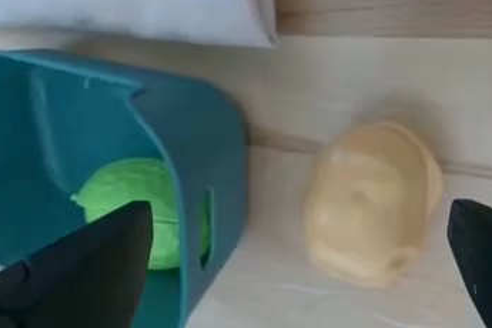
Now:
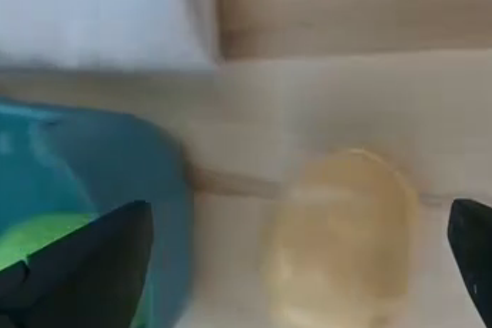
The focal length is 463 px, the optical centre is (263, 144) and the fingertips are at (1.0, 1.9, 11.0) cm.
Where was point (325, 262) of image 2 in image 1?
[354, 214]
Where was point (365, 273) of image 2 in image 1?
[387, 225]
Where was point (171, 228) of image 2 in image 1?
[232, 176]
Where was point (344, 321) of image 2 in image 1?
[366, 261]
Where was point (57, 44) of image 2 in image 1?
[139, 18]
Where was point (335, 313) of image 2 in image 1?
[359, 254]
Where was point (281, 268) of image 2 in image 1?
[318, 216]
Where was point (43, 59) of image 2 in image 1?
[127, 29]
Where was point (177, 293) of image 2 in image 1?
[234, 227]
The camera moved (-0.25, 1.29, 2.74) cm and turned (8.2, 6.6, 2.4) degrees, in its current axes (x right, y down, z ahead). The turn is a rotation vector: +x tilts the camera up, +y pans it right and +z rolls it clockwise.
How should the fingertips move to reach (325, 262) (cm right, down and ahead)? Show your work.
In image 1: (354, 214)
Lens distortion: small
With the camera's turn undone = (354, 214) rotated by (-8.2, -6.6, -2.4) degrees = (306, 279)
Shift in x = 306 − 325 = -19 px
Pixels from centre = 306 − 263 = 43 px
Depth = (focal length × move right − pixels from centre × move ahead) / shift = (463 × (-0.25) − 43 × 2.74) / (-19) = (-115.75 − 117.82) / (-19) = -233.57 / (-19) = 12.3 cm
Right of the camera = (x − centre x) × depth / focal length = (325 − 263) × 12.3 / 463 = 1.6 cm
Down from the camera = (y − centre y) × depth / focal length = (262 − 144) × 12.3 / 463 = 3.1 cm
Offset = (right, down, depth) − fingertips = (1.6, 3.1, 12.3) − (1.0, 1.9, 11.0) = (0.6, 1.2, 1.3) cm
Between the fingers? maybe
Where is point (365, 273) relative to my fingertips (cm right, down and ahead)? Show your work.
In image 1: (387, 225)
Lens distortion: small
With the camera's turn undone = (387, 225) rotated by (-8.2, -6.6, -2.4) degrees = (339, 288)
Shift in x = 339 − 365 = -26 px
Pixels from centre = 339 − 263 = 76 px
Depth = (focal length × move right − pixels from centre × move ahead) / shift = (463 × (-0.25) − 76 × 2.74) / (-26) = (-115.75 − 208.24) / (-26) = -323.99 / (-26) = 12.5 cm
Right of the camera = (x − centre x) × depth / focal length = (365 − 263) × 12.5 / 463 = 2.8 cm
Down from the camera = (y − centre y) × depth / focal length = (273 − 144) × 12.5 / 463 = 3.5 cm
Offset = (right, down, depth) − fingertips = (2.8, 3.5, 12.5) − (1.0, 1.9, 11.0) = (1.8, 1.6, 1.5) cm
Between the fingers? no
